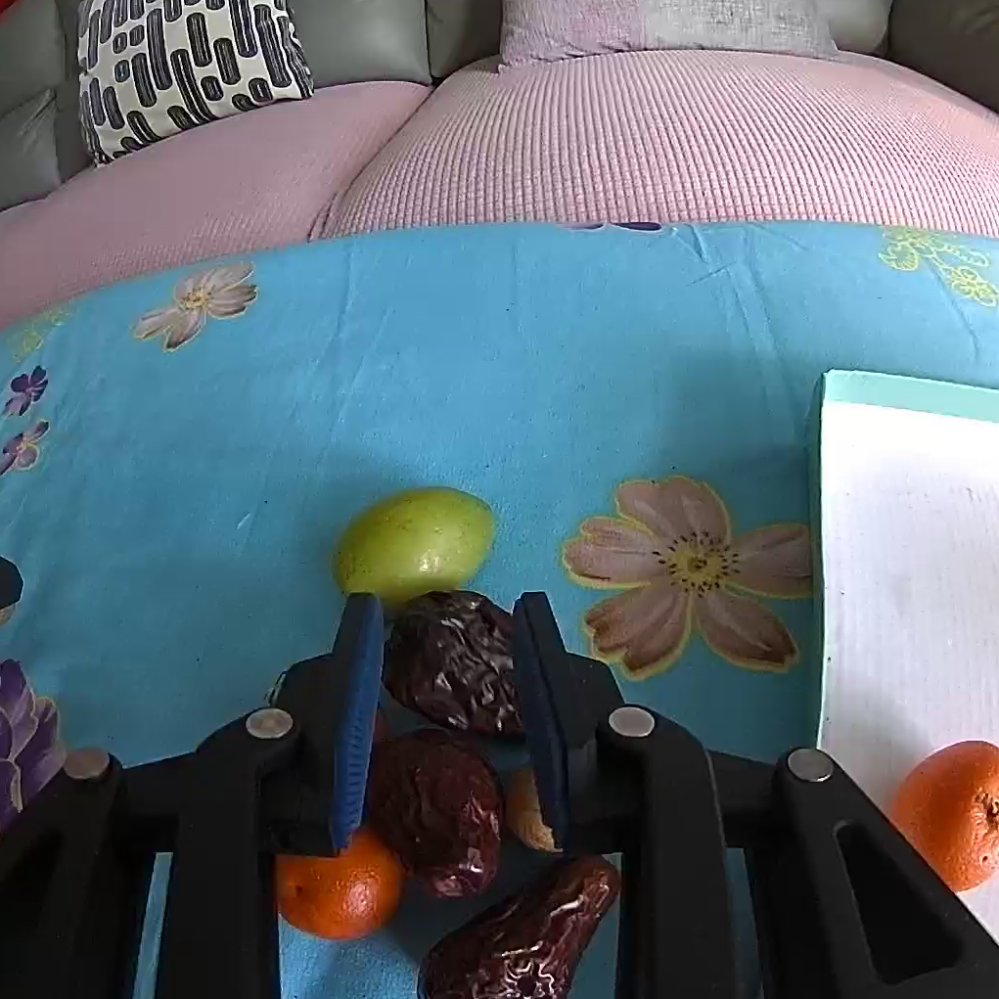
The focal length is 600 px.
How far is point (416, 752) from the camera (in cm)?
12.8
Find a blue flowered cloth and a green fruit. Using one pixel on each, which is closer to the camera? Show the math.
Blue flowered cloth: at (168, 448), depth ≈ 26.0 cm
Green fruit: at (419, 541), depth ≈ 17.0 cm
Depths: 17.0 < 26.0
Closer: green fruit
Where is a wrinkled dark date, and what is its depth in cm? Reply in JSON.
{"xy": [445, 656], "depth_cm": 13.9}
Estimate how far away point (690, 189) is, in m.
0.33
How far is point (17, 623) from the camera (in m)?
0.21
